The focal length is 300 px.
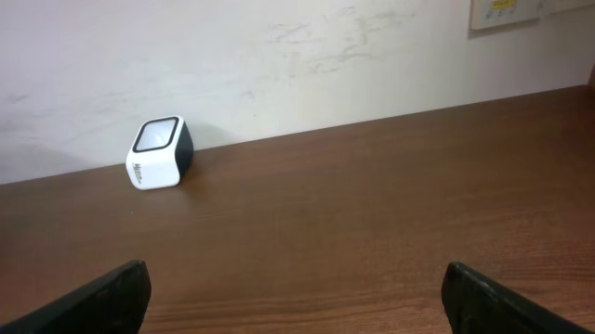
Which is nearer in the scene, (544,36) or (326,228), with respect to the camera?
(326,228)

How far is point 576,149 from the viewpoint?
41.0 centimetres

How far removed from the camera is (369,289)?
0.923 ft

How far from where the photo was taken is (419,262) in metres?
0.30

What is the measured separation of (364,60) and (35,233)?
24.43 inches

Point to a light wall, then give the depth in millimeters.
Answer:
(278, 64), 556 millimeters

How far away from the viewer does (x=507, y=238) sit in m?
0.30

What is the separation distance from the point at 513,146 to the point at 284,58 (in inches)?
15.65

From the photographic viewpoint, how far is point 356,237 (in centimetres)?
34.1

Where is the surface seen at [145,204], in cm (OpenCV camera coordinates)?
(-24.1, 6.3, 48.5)

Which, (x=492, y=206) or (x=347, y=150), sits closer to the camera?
(x=492, y=206)

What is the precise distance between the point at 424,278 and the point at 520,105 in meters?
0.46

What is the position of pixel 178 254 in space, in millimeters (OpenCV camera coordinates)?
(-142, 109, 369)

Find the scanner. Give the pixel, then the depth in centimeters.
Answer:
(159,152), 50.3 centimeters

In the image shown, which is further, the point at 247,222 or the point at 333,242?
the point at 247,222

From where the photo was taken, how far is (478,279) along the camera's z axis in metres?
0.08

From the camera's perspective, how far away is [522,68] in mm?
561

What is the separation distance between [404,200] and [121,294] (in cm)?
35.4

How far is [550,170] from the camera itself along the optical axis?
1.250 ft
